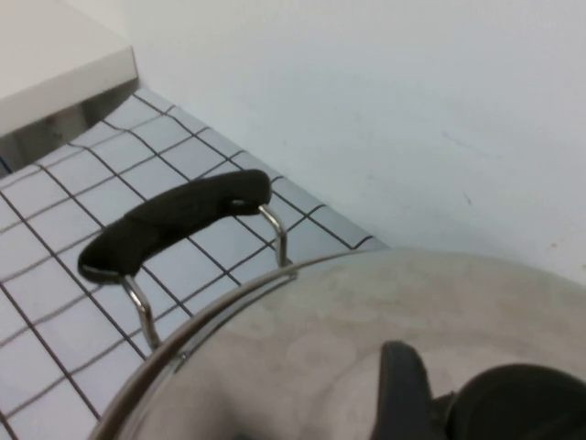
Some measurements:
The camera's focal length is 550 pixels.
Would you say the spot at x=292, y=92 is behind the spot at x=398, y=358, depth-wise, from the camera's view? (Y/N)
Y.
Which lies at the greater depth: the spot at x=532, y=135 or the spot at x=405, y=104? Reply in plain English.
My answer is the spot at x=405, y=104.
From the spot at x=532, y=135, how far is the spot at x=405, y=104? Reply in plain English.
They're about 7.5 cm apart.
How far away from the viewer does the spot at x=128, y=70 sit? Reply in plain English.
Looks like 54.3 cm.
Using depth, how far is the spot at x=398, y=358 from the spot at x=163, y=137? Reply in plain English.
Straight line: 41.5 cm.
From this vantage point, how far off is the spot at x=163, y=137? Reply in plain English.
48.5 cm from the camera.
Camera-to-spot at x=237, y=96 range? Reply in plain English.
It's 43.9 cm away.
